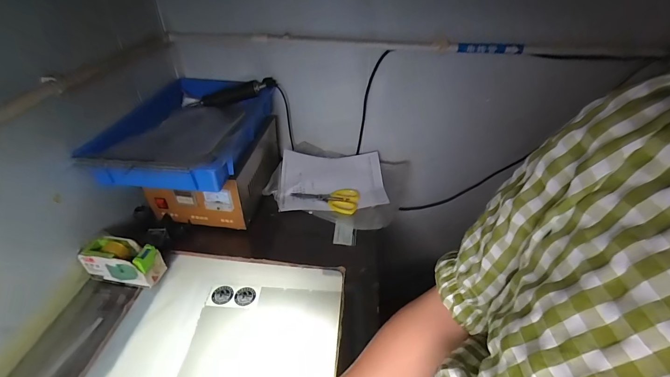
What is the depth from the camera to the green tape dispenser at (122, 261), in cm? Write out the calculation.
Opposite edges: (79, 252), (167, 269)
Physical size parallel to the image plane ~ 17.6 cm
Size in the image = sqrt((167 - 79)**2 + (269 - 252)**2) = 90 px
Focal length ~ 320 px
Depth = focal length * physical size / size in the image = 320 * 17.6 / 90 = 62.6 cm
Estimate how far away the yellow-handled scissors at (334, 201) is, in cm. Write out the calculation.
Opposite edges: (290, 195), (359, 195)
Physical size parallel to the image plane ~ 18.4 cm
Size in the image = 359 - 290 = 69 px
Depth = focal length * physical size / size in the image = 320 * 18.4 / 69 = 85.3 cm
